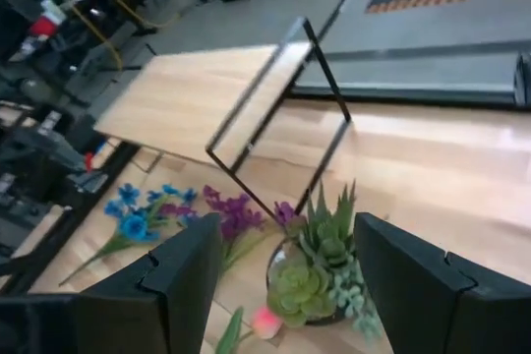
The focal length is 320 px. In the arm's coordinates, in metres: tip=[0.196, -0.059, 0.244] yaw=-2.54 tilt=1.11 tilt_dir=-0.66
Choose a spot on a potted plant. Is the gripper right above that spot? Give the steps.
Potted plant: pixel (316, 252)
Going straight down, the gripper lands at: (429, 351)
Offset right in the image ≈ -0.063 m
Offset up in the image ≈ 0.075 m
Image right, in the arm's axes = (cos(yaw), sin(yaw)) = (cos(-2.54), sin(-2.54)) = (-0.824, -0.566)
Image up, in the arm's axes = (-sin(yaw), cos(yaw)) = (0.566, -0.824)
Move = offset right * image right + offset up * image up = -0.063 * (-0.824, -0.566) + 0.075 * (0.566, -0.824) = (0.094, -0.026) m
New position = tip + move = (0.196, -0.059) + (0.094, -0.026) = (0.290, -0.085) m
Distance to move = sqrt(0.094^2 + (-0.026)^2) = 0.098 m
Lined up (within 0.02 m)? 0.098 >= 0.02, so no
